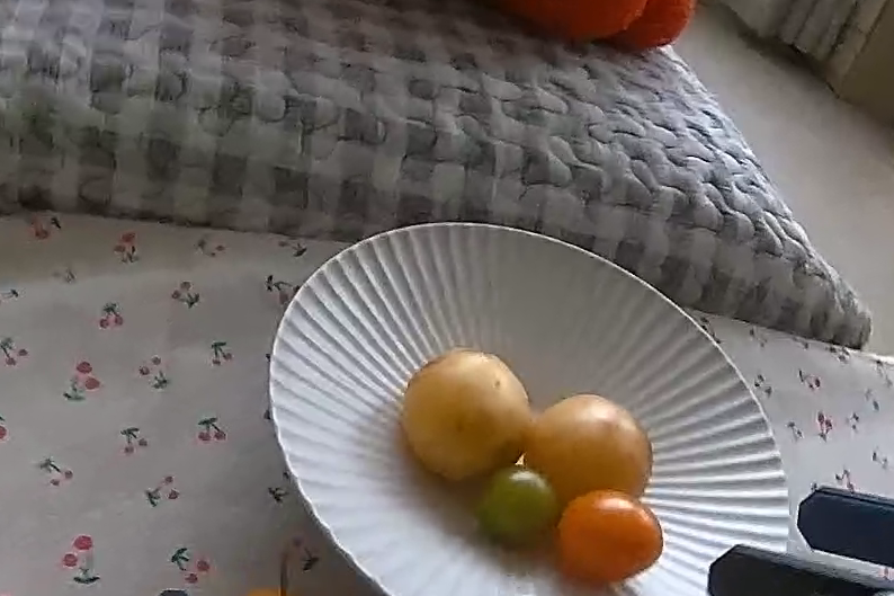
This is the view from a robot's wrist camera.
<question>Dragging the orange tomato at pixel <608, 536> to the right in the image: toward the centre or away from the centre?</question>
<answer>away from the centre</answer>
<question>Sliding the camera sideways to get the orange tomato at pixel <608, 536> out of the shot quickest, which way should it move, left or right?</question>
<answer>left</answer>
